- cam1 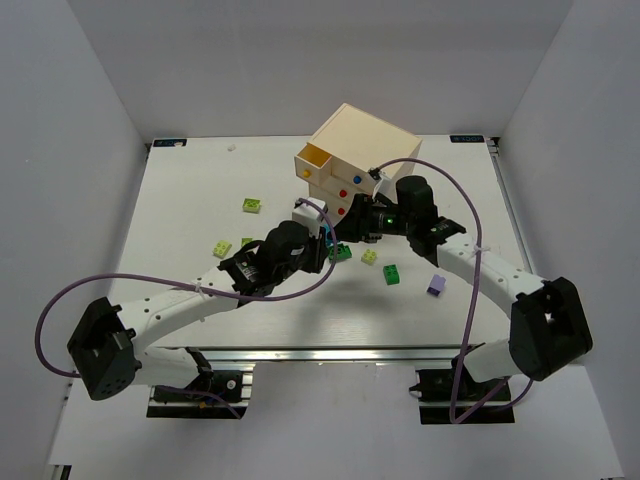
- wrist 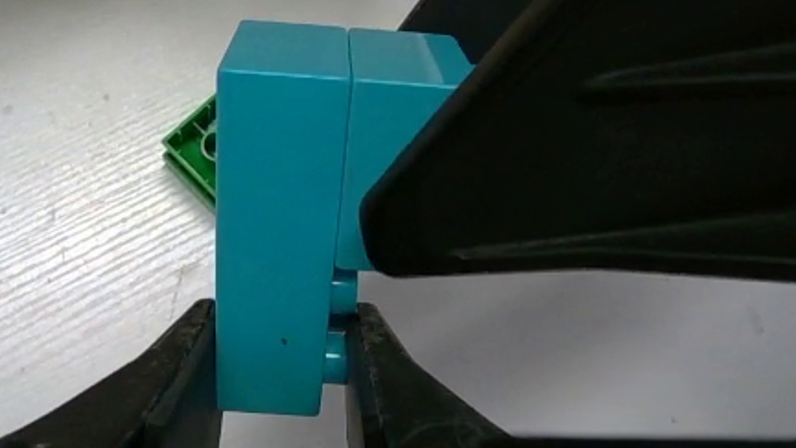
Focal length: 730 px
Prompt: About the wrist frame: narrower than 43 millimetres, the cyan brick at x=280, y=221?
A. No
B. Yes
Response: B.

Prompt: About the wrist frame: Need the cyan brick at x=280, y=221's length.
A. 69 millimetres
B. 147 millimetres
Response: A.

